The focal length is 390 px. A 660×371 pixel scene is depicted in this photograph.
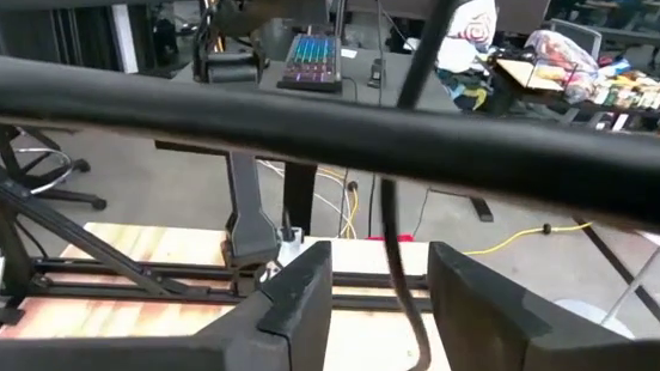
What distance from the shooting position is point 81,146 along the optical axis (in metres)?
2.44

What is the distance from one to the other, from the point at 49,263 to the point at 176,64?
290.8 centimetres

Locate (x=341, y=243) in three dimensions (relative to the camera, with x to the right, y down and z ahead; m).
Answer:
(0.025, 0.123, 0.819)

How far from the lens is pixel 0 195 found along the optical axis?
21.05 inches

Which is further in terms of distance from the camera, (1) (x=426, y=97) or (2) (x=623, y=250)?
(2) (x=623, y=250)

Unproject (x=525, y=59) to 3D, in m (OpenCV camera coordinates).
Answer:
(1.145, -0.739, 2.203)

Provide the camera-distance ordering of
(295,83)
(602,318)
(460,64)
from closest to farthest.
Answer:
(295,83)
(602,318)
(460,64)

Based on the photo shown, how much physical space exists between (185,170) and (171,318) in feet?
6.05

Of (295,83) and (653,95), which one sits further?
(653,95)

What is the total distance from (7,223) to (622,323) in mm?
2229

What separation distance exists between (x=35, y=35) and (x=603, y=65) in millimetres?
3136

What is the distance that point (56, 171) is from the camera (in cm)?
201.6

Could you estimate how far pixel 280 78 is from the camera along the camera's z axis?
0.96m

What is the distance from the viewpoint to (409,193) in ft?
8.01

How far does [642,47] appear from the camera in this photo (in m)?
3.13

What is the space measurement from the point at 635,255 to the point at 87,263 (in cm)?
262.8

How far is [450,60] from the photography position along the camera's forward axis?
268.9cm

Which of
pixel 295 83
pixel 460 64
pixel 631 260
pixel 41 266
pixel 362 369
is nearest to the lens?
pixel 362 369

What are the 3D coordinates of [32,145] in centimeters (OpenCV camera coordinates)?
(-168.6, -22.7, 224.8)

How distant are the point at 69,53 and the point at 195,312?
247.6cm

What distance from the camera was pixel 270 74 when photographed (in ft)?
3.20

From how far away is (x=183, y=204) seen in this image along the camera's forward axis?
207.3cm

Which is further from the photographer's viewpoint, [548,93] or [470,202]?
[470,202]
